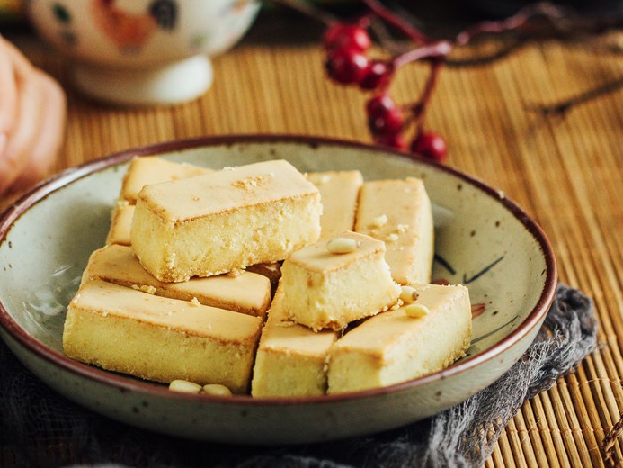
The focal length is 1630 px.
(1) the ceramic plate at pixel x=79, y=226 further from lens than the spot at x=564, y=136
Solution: nope
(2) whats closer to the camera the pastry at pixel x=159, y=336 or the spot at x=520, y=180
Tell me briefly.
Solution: The pastry at pixel x=159, y=336, by the look of it.
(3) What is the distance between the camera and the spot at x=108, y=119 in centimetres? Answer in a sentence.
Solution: Its depth is about 66.0 centimetres.
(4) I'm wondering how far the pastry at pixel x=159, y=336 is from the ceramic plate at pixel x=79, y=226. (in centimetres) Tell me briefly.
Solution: Straight line: 7.8 centimetres.
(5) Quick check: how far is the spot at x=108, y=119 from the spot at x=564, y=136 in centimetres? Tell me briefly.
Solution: Best guess: 18.4 centimetres.
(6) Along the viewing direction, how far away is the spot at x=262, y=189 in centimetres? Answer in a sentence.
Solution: Its depth is about 47.9 centimetres.
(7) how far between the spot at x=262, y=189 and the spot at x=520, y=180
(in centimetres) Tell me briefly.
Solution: 17.0 centimetres or so.
